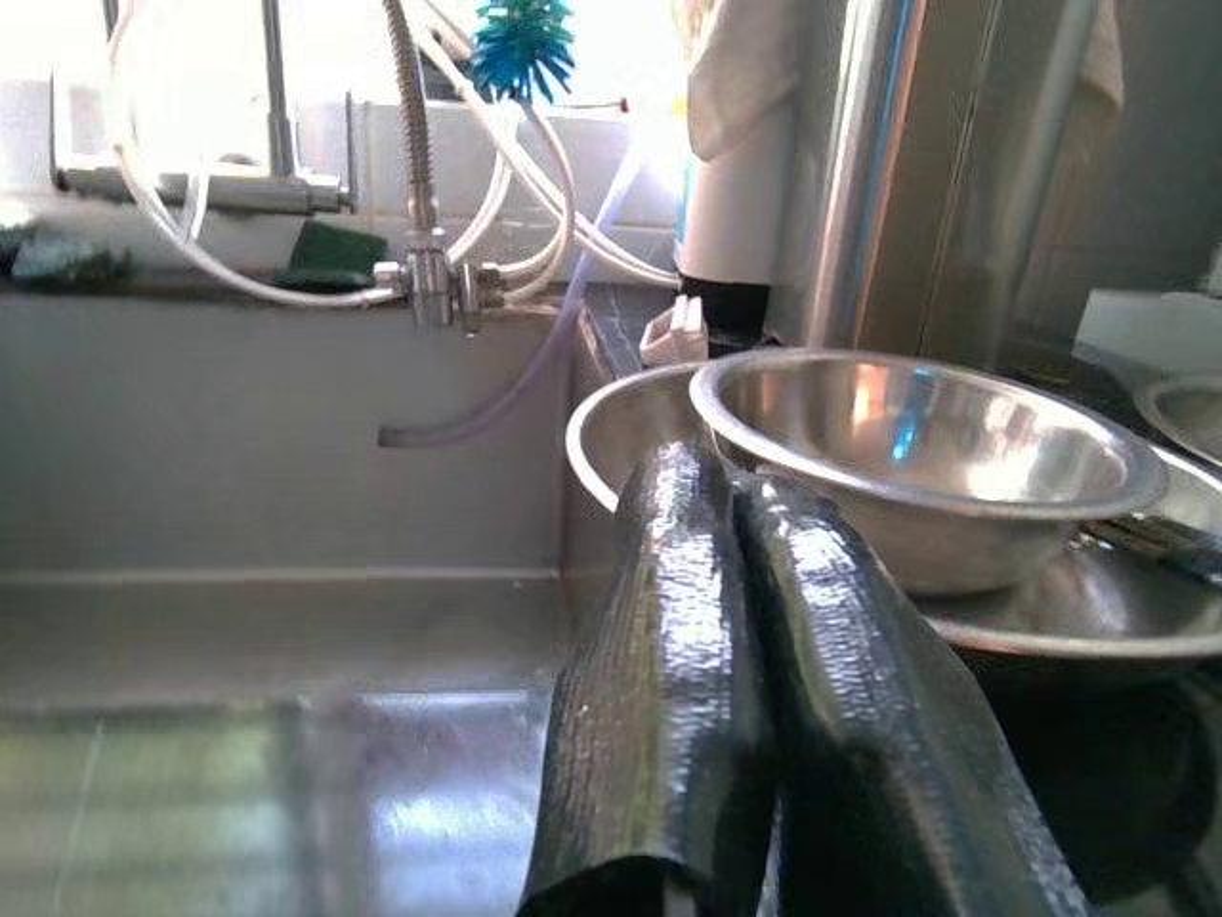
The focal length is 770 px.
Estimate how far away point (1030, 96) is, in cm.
34.8
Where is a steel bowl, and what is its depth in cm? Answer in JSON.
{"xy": [965, 472], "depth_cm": 23.3}
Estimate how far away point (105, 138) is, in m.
0.50
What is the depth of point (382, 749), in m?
0.14
